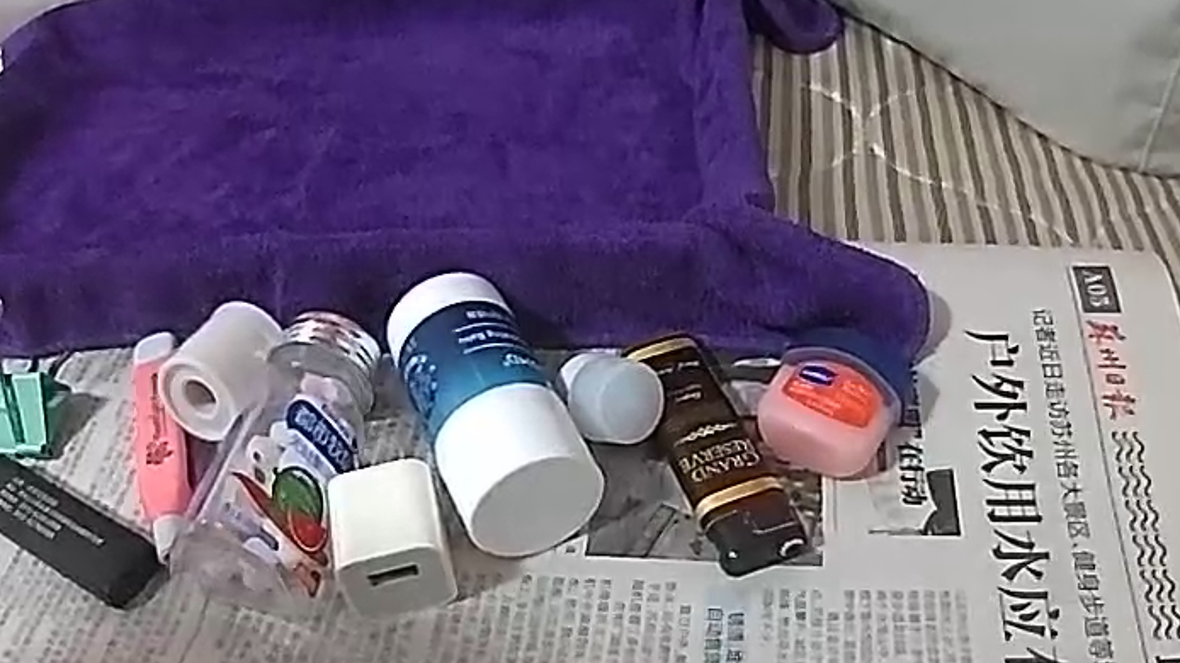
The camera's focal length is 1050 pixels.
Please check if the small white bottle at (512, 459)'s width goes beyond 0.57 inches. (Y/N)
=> Y
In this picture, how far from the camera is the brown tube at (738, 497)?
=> 10.3 inches
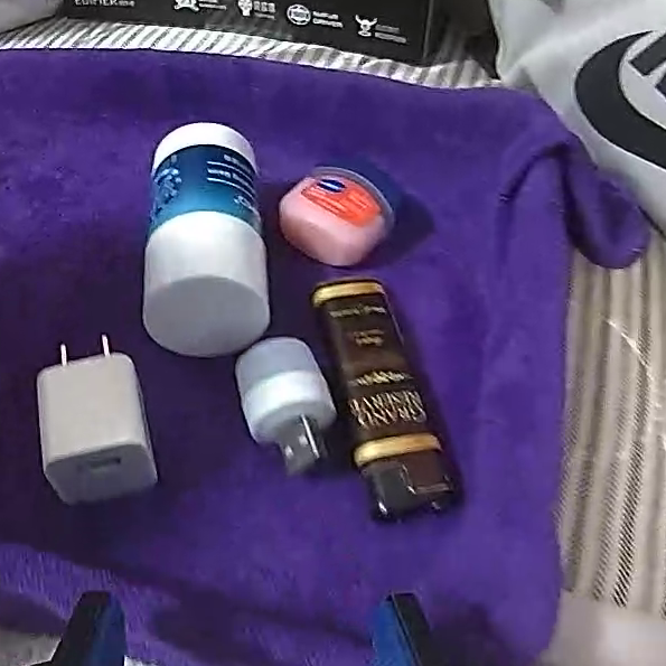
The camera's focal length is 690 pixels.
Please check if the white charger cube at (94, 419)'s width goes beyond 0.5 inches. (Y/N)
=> Y
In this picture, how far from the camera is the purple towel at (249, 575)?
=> 6.8 inches
